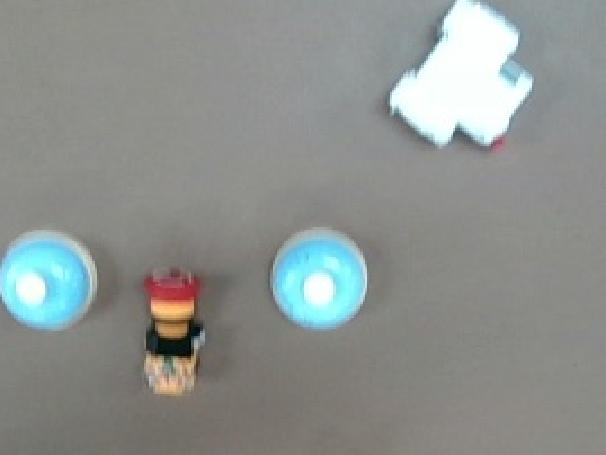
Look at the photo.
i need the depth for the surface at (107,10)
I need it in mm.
Roughly 579mm from the viewpoint.
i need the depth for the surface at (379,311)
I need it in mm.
Roughly 593mm from the viewpoint.
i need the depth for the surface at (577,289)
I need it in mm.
Roughly 584mm from the viewpoint.
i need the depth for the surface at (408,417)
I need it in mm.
Roughly 599mm from the viewpoint.
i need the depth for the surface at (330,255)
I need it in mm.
Roughly 557mm from the viewpoint.
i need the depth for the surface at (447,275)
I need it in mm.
Roughly 588mm from the viewpoint.
